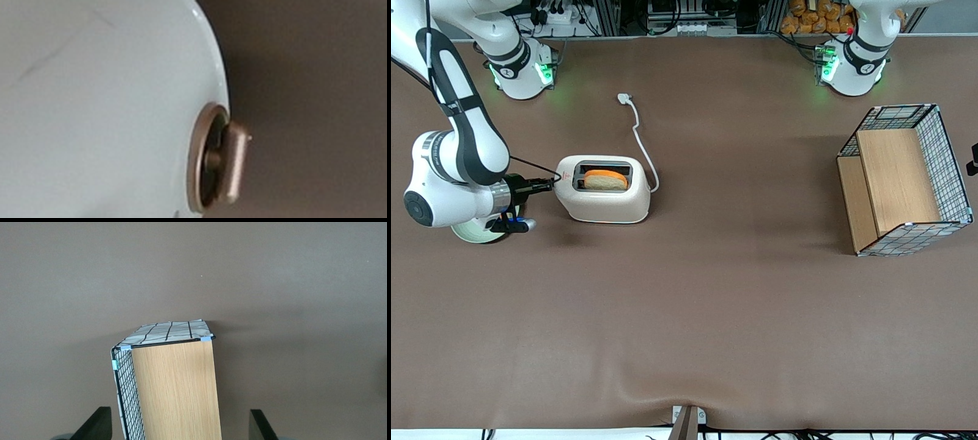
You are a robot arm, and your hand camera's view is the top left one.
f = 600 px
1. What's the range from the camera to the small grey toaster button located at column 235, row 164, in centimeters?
About 21.2 cm.
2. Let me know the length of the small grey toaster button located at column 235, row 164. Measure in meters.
About 0.038 m.
